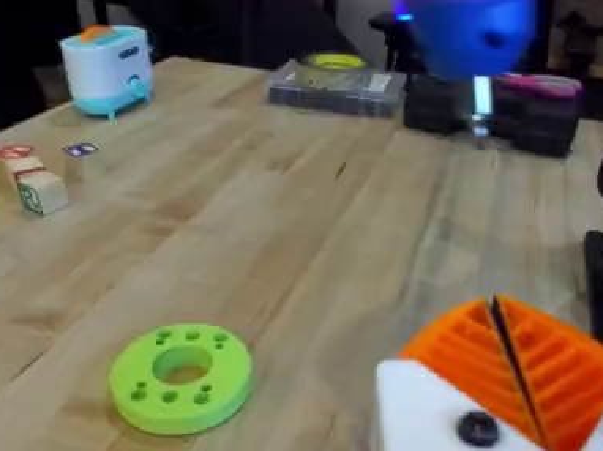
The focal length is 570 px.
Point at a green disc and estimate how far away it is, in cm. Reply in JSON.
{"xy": [166, 407], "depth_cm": 34.5}
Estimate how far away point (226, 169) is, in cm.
66.5
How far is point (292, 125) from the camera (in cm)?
79.2
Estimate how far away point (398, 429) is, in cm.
11.5
